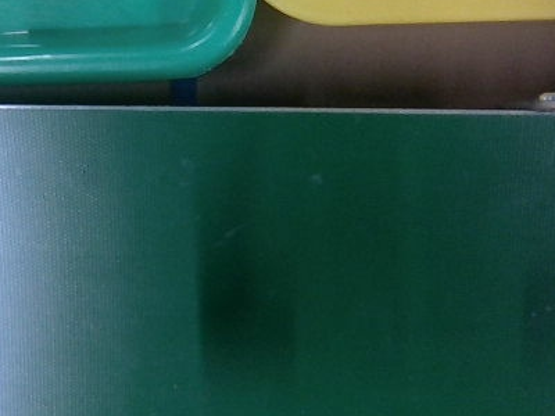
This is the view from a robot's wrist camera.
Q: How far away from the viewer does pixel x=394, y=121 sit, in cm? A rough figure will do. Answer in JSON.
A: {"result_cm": 18}
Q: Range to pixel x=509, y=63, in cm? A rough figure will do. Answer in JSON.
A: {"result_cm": 25}
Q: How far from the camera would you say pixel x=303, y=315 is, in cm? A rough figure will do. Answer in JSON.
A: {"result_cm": 19}
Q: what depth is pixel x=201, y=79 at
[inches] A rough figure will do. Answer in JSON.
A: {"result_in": 10}
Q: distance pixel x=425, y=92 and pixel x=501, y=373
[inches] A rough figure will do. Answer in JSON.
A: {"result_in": 4}
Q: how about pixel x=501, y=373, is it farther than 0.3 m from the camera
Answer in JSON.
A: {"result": false}
